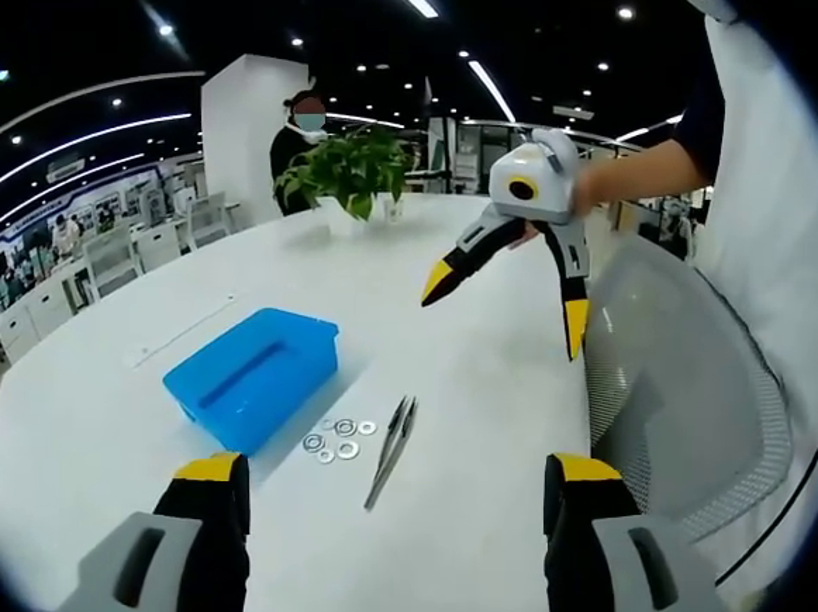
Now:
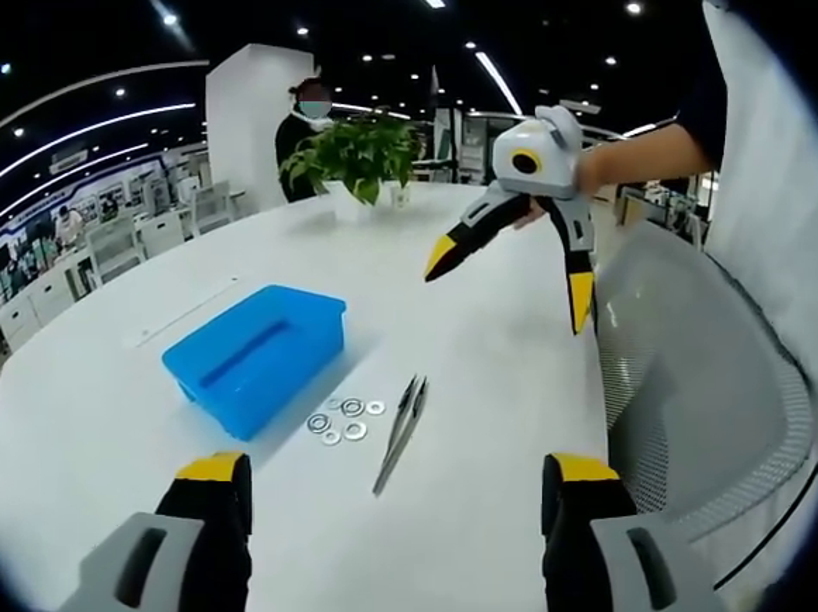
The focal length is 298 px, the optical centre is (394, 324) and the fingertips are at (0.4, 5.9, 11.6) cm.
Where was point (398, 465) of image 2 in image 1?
[389, 482]
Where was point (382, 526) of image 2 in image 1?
[376, 540]
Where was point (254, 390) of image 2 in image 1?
[251, 410]
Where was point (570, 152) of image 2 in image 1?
[567, 177]
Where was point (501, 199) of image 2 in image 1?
[497, 222]
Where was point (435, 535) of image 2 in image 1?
[424, 547]
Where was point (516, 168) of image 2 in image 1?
[512, 194]
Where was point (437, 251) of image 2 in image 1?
[433, 276]
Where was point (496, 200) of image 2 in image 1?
[491, 224]
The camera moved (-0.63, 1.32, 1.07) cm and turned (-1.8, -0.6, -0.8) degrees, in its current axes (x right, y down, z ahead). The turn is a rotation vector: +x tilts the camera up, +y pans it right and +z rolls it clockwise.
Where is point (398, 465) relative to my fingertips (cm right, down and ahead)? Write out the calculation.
Same point in image 1: (389, 482)
Lens distortion: too large to triangulate
Estimated depth ≈ 19.5 cm
Right of the camera ≈ 0.3 cm
Down from the camera ≈ 10.1 cm
Offset = (right, down, depth) - fingertips = (0.3, 10.1, 19.5) - (0.4, 5.9, 11.6) = (-0.1, 4.2, 7.9) cm
Would the fingertips close on that exact spot? no
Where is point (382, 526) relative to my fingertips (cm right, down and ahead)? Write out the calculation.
Same point in image 1: (376, 540)
Lens distortion: too large to triangulate
Estimated depth ≈ 15.4 cm
Right of the camera ≈ -0.8 cm
Down from the camera ≈ 12.6 cm
Offset = (right, down, depth) - fingertips = (-0.8, 12.6, 15.4) - (0.4, 5.9, 11.6) = (-1.2, 6.7, 3.8) cm
Would the fingertips close on that exact spot? no
